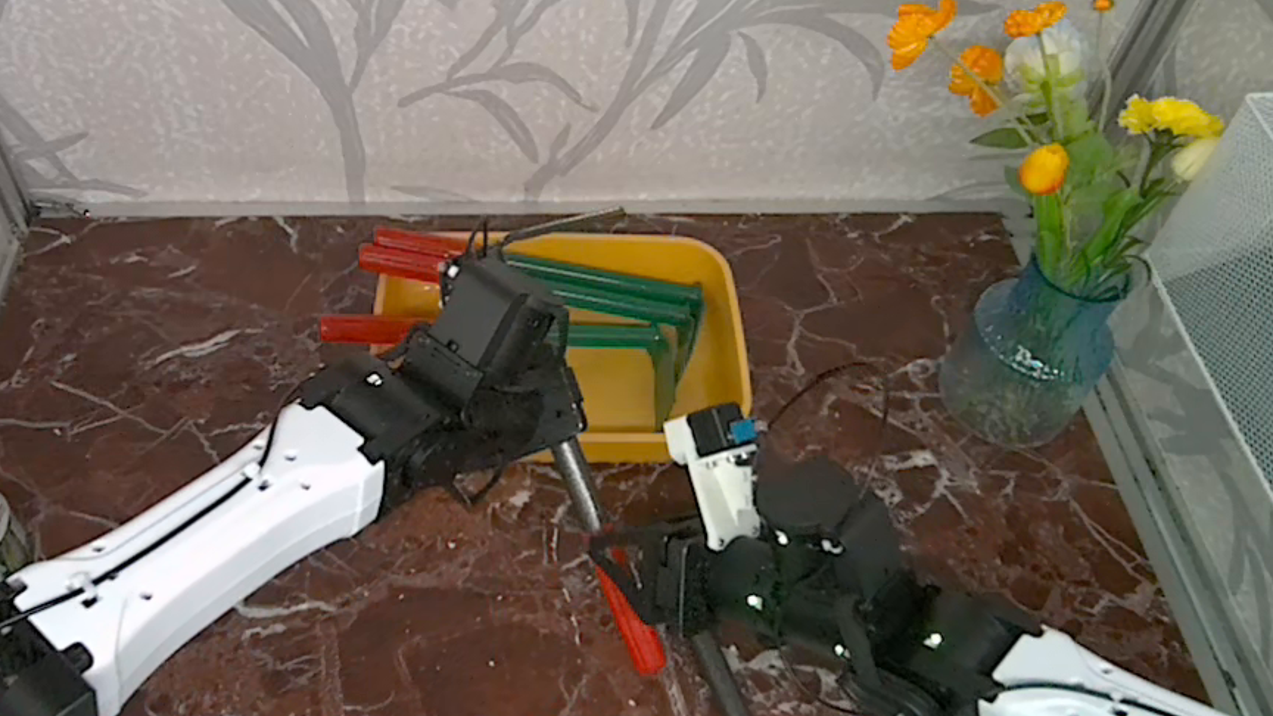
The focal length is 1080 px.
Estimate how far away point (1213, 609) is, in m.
0.98
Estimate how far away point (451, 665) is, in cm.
90.1
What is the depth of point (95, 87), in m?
1.15
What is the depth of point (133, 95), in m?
1.16
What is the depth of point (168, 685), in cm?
89.1
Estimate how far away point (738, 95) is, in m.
1.17
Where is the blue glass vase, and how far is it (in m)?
(1046, 324), 0.932 m
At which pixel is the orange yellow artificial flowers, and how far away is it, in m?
(1088, 176), 0.891 m
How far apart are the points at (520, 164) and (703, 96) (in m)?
0.22
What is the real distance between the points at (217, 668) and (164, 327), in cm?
37.7
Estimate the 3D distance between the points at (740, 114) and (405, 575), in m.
0.61
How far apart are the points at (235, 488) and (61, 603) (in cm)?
9.4
